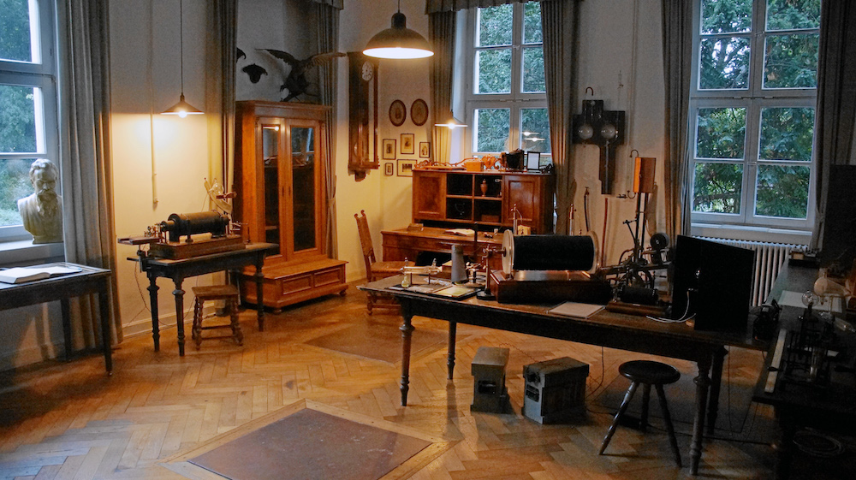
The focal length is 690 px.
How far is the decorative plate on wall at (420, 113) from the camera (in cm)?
815.6
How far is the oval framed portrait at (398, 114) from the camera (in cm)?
831.2
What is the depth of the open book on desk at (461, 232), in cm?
730.1
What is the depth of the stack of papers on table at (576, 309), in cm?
394.1
